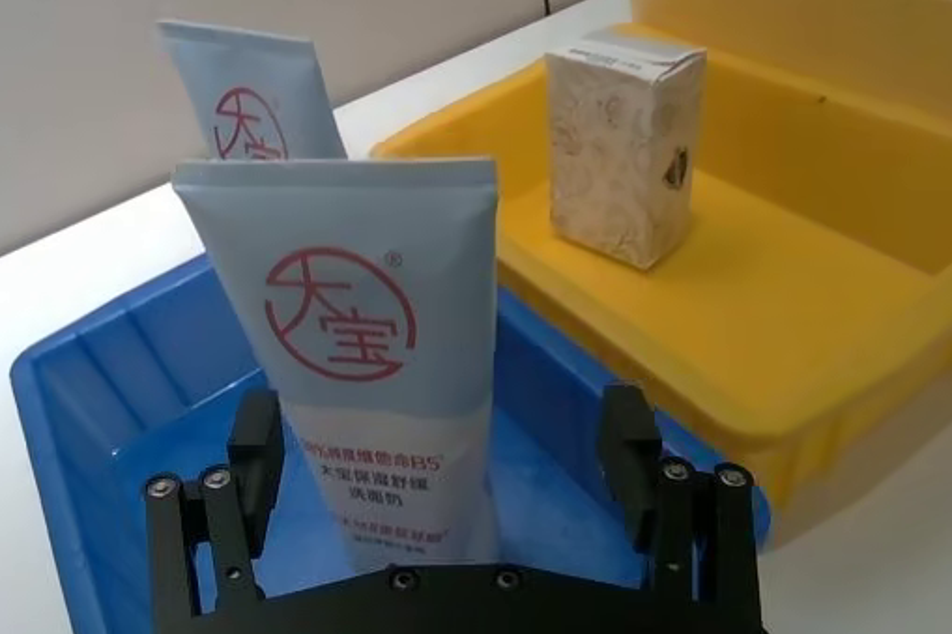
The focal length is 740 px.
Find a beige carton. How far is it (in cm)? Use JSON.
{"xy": [625, 96], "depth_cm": 30.4}
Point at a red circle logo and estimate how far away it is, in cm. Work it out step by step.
Location: (317, 331)
Opposite edges: (266, 314), (414, 314)
Size in the image = 414 - 266 = 148 px
Physical size ≈ 3.4 cm
Distance from the camera = focal length × physical size / size in the image = 740 × 3.4 / 148 = 17.0 cm
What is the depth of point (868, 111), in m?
0.306
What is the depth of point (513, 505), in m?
0.278
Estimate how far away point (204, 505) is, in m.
0.148
